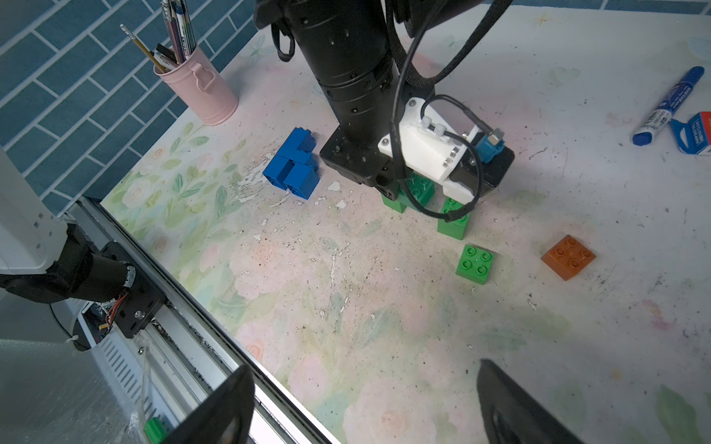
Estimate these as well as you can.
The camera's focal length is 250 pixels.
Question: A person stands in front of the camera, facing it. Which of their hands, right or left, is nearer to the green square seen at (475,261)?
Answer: Left

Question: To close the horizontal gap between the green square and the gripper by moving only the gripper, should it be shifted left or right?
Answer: Right

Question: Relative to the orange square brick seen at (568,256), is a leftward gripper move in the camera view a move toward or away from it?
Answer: Away from

